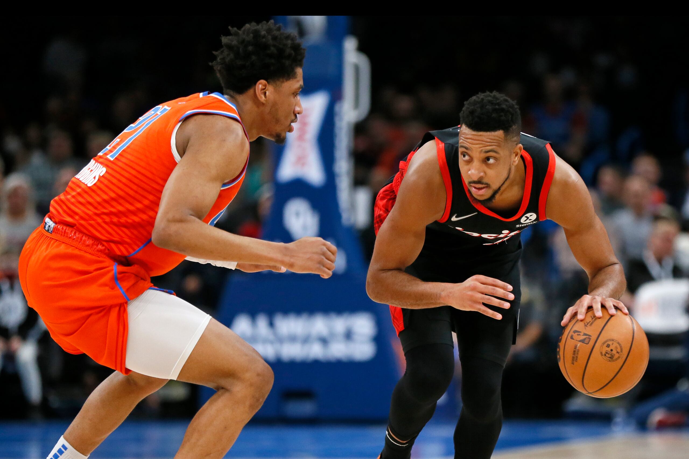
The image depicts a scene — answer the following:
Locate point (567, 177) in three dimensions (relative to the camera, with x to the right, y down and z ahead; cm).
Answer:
(93, -22, 688)

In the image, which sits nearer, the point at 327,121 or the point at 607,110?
the point at 327,121

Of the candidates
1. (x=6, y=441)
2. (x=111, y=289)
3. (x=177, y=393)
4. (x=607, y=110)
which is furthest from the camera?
(x=607, y=110)

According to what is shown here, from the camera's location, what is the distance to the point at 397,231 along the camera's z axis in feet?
22.4

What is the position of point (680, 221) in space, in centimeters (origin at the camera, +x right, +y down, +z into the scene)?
(352, -8, 1728)

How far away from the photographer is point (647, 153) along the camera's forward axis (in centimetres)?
2155

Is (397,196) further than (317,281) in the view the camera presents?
No

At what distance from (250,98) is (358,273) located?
26.7 feet

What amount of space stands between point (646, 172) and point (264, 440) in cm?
643

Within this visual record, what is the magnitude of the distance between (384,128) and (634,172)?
3.71m

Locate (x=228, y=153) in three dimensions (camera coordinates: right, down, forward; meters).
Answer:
(-0.42, -0.28, 6.03)

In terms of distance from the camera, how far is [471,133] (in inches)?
260

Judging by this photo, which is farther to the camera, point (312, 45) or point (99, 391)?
point (312, 45)

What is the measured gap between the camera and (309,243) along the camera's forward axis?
19.7 feet

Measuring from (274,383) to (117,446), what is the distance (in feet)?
8.77

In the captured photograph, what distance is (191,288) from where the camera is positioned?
16141mm

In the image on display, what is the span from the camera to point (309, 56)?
14977mm

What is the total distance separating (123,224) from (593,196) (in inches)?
426

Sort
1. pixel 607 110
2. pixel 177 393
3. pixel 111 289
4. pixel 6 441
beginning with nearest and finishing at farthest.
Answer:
pixel 111 289 → pixel 6 441 → pixel 177 393 → pixel 607 110

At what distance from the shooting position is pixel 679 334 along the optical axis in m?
14.8

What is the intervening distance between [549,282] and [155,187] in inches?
410

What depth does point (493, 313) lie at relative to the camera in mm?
6137

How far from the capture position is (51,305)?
6.21 meters
